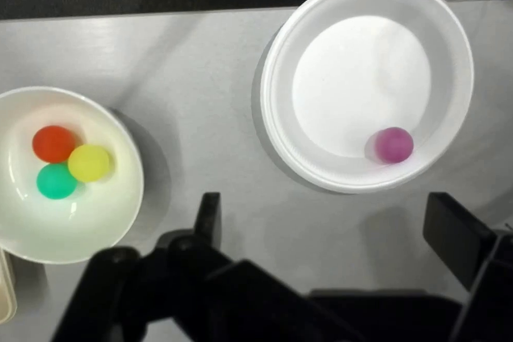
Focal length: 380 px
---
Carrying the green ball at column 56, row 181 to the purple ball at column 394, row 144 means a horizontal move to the right in the frame.
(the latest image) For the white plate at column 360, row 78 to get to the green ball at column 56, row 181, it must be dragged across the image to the left.
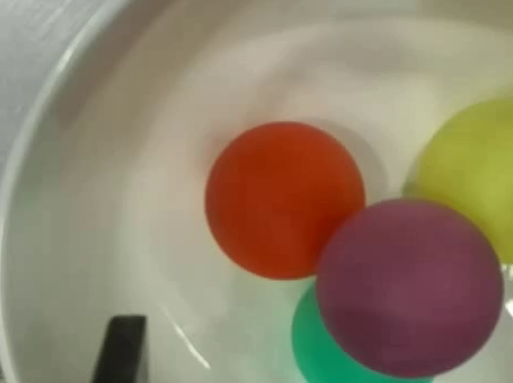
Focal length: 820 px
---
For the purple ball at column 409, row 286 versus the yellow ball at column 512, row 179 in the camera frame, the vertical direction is down.
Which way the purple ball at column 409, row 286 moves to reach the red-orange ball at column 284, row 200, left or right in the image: left.
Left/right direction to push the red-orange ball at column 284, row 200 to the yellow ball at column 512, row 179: right.
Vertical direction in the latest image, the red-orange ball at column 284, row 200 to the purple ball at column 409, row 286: down.
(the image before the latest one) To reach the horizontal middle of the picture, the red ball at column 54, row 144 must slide right.
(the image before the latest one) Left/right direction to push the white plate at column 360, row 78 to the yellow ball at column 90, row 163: left.
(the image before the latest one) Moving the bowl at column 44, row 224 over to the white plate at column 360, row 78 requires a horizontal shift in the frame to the right.
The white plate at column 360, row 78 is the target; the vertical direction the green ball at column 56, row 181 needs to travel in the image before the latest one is up.
